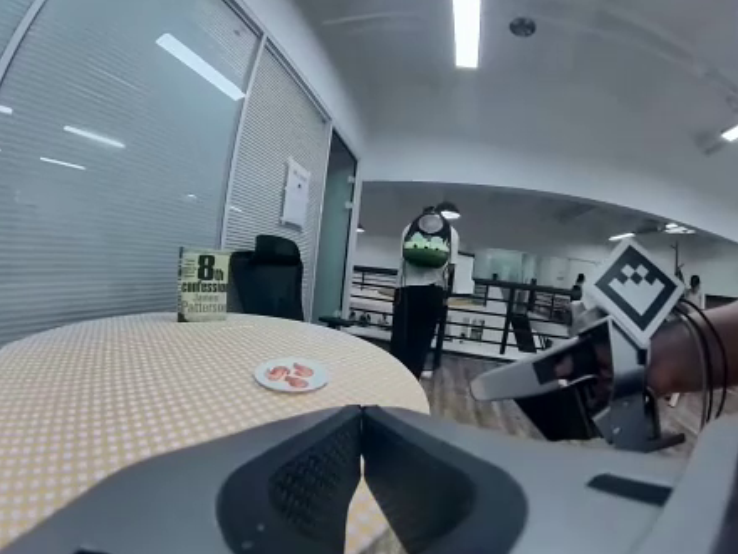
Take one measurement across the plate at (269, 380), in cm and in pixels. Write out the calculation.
Real size ≈ 14.6 cm
Opposite edges: (255, 376), (327, 376)
Size in the image = 327 - 255 = 72 px
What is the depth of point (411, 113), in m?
2.856
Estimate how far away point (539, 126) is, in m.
2.397
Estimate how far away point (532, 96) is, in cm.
229.1
